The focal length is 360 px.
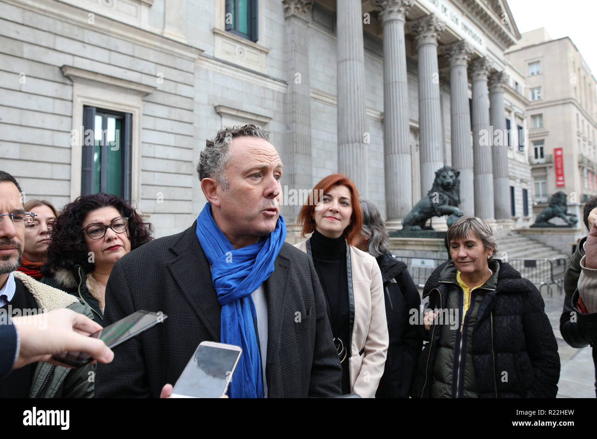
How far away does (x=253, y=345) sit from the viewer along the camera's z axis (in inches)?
61.9

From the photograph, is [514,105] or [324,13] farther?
[514,105]

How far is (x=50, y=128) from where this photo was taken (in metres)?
8.81

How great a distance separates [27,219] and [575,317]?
4612 millimetres

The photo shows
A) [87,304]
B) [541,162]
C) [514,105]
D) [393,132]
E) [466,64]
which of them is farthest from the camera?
[541,162]

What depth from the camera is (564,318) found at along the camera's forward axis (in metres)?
2.74

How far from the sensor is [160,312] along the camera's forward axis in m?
1.48

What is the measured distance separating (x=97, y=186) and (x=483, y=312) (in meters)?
10.1

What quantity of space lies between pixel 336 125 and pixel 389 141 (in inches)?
116

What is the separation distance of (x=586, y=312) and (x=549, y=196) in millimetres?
45575

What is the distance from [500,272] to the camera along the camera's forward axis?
2.76m

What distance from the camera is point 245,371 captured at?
1.53 meters

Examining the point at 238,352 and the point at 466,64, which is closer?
the point at 238,352

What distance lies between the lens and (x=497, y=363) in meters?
2.48

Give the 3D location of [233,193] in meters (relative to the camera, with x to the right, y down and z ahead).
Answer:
(-0.31, -0.12, 1.71)

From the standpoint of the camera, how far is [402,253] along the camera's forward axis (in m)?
11.2

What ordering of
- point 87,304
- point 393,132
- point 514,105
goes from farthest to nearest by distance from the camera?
point 514,105 > point 393,132 > point 87,304

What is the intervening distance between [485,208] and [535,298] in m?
21.5

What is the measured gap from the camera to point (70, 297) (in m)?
1.99

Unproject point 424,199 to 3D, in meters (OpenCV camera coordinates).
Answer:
(3.94, -0.62, 11.15)

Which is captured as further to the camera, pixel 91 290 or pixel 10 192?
pixel 91 290

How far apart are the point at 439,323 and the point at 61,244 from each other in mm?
2948

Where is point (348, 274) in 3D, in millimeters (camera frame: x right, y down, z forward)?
(380, 422, 2719)
